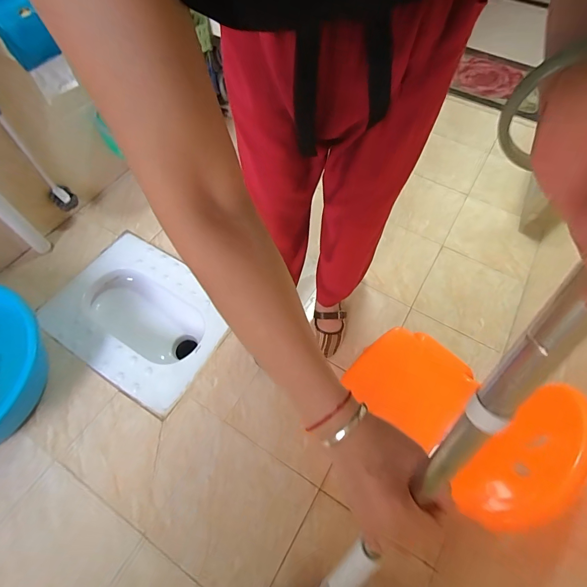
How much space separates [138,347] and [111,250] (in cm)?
35.4

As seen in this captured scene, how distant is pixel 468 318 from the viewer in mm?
1059

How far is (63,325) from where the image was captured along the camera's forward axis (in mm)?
994

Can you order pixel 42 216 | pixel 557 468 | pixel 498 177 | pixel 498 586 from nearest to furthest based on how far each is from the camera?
pixel 557 468, pixel 498 586, pixel 42 216, pixel 498 177

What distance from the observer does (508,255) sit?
119.2 cm

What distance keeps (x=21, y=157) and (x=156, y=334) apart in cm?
70.0

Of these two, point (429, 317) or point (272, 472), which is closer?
point (272, 472)

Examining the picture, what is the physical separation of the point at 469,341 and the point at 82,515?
3.687 ft

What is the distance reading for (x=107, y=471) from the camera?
829 mm

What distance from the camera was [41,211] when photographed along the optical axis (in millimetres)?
1137

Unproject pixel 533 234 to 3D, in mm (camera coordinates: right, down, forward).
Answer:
(868, -212, 1215)

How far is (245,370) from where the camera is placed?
96.5cm

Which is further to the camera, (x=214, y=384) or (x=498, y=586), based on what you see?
(x=214, y=384)

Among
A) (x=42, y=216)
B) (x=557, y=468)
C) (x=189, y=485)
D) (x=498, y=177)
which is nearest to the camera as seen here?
(x=557, y=468)

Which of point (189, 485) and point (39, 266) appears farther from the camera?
point (39, 266)

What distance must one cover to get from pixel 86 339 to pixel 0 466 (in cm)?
35.4

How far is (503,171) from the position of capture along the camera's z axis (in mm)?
1508

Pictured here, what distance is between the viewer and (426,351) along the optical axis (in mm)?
751

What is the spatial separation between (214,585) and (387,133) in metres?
0.945

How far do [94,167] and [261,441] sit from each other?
1.075 metres

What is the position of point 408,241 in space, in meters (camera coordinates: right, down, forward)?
(0.409, -0.184, 1.198)

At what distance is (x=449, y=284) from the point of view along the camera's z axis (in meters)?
1.114

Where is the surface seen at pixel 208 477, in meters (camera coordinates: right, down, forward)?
(-0.215, 0.462, 0.845)
